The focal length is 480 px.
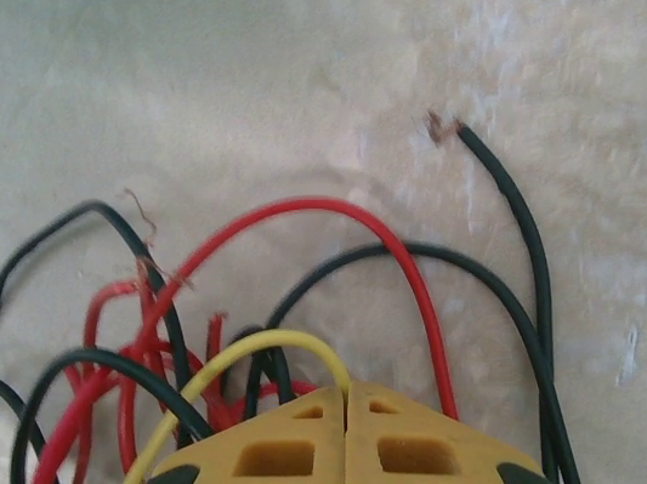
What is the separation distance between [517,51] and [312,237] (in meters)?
0.07

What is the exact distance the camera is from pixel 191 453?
69mm

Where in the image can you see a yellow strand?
(264, 341)

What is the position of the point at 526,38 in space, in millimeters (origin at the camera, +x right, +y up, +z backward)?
(47, 47, -107)

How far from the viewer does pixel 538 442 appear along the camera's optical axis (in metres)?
0.10

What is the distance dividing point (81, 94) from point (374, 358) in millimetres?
124

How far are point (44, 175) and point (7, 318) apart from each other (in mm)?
49

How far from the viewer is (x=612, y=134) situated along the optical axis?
10.0 cm

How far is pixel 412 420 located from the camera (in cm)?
7.6

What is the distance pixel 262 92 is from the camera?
0.13m

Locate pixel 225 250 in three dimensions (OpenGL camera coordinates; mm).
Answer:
(-27, -2, -134)

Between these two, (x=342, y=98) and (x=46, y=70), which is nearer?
(x=342, y=98)

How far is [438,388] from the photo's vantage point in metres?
0.11

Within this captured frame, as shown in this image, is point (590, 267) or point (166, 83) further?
point (166, 83)

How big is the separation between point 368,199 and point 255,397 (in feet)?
0.19

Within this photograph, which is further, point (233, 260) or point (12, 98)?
point (12, 98)

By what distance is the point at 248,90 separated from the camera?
0.13 metres

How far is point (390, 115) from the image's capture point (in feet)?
0.39
